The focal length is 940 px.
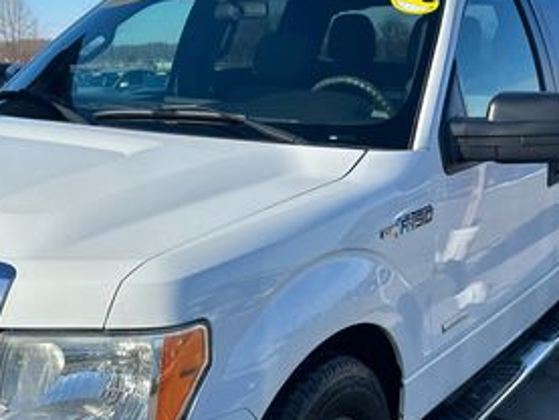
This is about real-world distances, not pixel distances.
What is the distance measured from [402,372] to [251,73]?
121 cm

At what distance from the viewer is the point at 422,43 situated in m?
3.33

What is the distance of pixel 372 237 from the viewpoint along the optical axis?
2.66 m

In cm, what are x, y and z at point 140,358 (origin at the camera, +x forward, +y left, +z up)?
(194, 29, -31)

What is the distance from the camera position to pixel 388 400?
9.91 feet

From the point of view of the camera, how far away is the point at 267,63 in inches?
135

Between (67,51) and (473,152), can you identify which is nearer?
(473,152)

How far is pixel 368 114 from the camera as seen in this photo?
3.13 meters

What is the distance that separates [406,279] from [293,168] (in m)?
0.50

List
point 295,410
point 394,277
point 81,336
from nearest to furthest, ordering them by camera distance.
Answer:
point 81,336 < point 295,410 < point 394,277

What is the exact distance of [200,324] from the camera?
201 centimetres

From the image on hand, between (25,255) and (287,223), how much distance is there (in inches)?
27.2

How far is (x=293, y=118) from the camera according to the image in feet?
10.3

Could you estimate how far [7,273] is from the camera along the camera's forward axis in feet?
6.34

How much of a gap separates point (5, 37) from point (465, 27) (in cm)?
836

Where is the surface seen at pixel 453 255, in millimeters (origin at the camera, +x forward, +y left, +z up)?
(3232, -587, -157)

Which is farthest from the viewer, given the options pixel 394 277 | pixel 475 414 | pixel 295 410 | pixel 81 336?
pixel 475 414

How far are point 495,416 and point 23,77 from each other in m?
2.78

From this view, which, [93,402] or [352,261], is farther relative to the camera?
[352,261]

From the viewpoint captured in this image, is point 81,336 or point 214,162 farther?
point 214,162

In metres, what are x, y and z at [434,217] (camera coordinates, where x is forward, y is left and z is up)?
(3.05, -0.50, -0.03)

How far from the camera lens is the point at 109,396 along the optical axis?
1.93 m

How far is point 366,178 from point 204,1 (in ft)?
4.60
